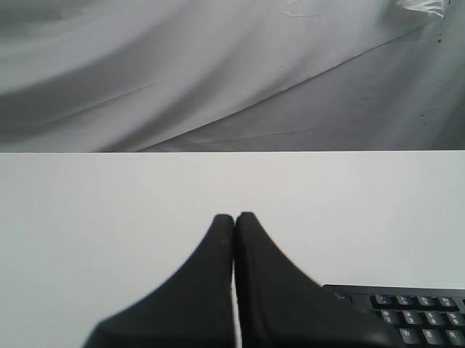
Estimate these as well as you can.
Distance from the claw tips to the keyboard near <415, 319> is estimated at 25 centimetres.
